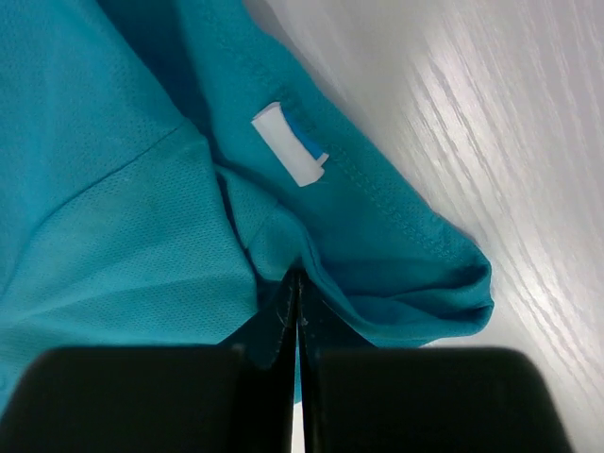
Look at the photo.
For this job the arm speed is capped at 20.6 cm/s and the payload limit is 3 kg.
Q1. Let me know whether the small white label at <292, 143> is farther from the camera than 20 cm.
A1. no

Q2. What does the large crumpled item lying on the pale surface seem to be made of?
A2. Woven or knitted fabric

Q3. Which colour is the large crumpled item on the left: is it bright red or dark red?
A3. Teal

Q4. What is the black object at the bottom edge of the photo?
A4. A gripper

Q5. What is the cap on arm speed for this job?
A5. 20.6 cm/s

